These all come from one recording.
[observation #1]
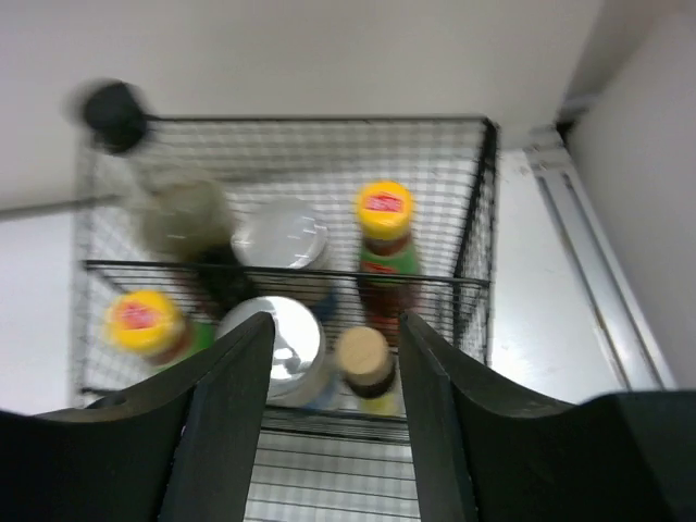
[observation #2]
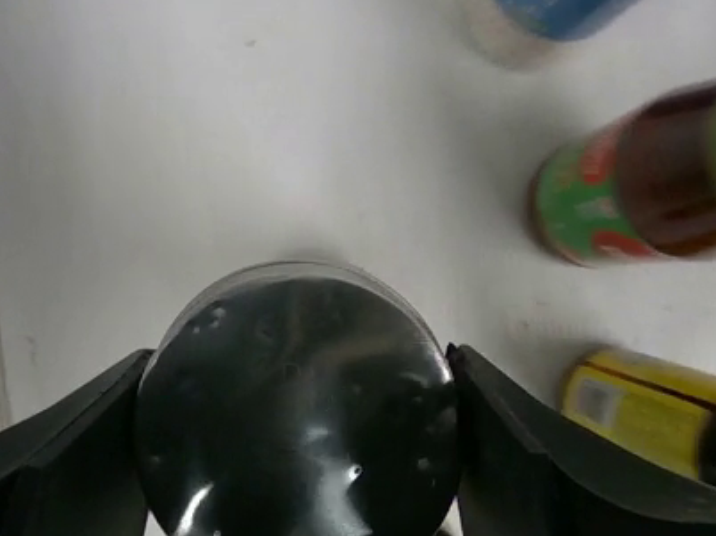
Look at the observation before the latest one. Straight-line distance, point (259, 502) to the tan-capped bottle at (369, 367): 8.7 in.
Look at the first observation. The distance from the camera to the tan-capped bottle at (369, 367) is 9.1 in.
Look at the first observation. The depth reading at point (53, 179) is 20.9 in.
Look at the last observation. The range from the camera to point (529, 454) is 3.5 in.
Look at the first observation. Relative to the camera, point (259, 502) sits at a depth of 14.5 in.
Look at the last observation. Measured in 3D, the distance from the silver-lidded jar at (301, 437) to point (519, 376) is 7.8 in.
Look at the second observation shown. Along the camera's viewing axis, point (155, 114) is 11.2 in out.
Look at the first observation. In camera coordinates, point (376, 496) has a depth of 14.2 in.
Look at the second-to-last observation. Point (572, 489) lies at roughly 1.6 in from the camera.
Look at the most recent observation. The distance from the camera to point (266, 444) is 4.4 in.
